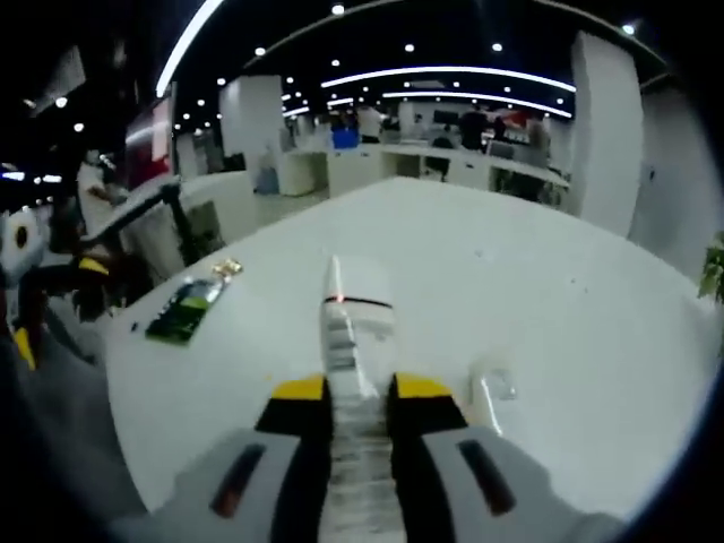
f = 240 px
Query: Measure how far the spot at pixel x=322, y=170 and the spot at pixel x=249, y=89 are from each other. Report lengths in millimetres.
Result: 2213 millimetres.
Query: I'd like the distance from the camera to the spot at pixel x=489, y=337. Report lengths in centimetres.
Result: 23.9 centimetres.
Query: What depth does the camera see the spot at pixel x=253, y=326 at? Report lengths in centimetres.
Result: 27.5 centimetres.
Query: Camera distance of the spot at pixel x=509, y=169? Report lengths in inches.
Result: 66.0 inches.
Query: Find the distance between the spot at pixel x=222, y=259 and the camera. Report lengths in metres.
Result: 0.434 metres.
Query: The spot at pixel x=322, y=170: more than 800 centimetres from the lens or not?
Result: No.
